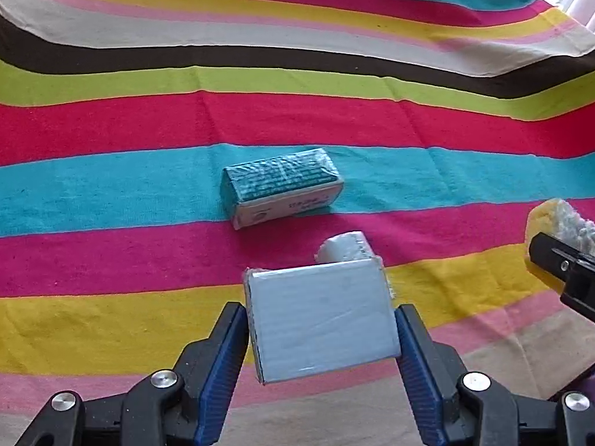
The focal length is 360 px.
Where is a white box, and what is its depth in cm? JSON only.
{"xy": [323, 317], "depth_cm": 10.1}
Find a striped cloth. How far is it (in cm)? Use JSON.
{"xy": [77, 65], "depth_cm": 25.9}
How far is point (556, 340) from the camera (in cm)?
22.3
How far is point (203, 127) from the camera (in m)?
0.25
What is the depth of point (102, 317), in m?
0.16
